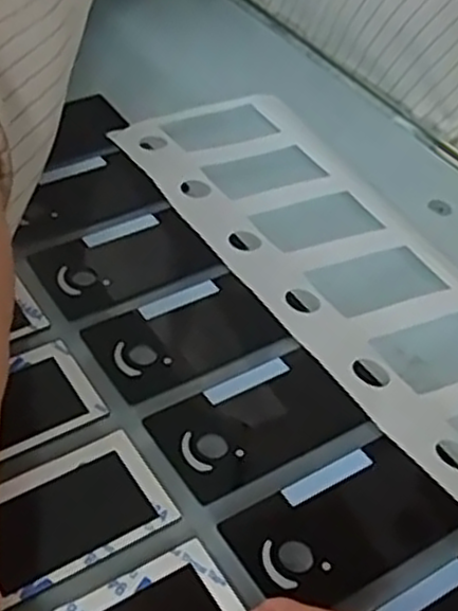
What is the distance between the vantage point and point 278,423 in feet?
0.637

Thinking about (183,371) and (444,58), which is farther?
(444,58)

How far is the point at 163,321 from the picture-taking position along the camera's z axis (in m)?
0.213

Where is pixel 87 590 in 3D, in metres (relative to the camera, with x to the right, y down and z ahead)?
(-0.029, 0.059, 0.157)

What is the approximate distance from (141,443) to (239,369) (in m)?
0.035

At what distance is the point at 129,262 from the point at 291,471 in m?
0.081

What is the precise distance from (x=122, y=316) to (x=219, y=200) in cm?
5.3

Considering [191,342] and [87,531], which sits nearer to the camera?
[87,531]

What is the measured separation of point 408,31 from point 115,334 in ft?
0.483

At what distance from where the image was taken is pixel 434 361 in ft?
0.726

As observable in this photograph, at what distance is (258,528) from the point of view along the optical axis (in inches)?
6.83

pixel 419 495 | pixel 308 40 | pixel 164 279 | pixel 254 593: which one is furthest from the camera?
pixel 308 40

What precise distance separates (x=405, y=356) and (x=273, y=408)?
0.157ft

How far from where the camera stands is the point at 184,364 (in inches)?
8.01

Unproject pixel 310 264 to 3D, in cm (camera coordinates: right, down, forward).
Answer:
(2.2, -1.1, 22.4)

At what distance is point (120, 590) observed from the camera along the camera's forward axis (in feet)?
0.520

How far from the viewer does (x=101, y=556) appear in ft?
0.535

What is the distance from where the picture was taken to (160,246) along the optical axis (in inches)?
9.30

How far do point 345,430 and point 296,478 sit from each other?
1.9cm

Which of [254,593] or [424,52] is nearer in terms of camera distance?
[254,593]

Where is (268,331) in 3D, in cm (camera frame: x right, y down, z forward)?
(1.0, 0.7, 21.5)

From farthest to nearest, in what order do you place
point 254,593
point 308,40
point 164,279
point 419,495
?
1. point 308,40
2. point 164,279
3. point 419,495
4. point 254,593

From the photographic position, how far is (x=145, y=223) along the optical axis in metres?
0.240
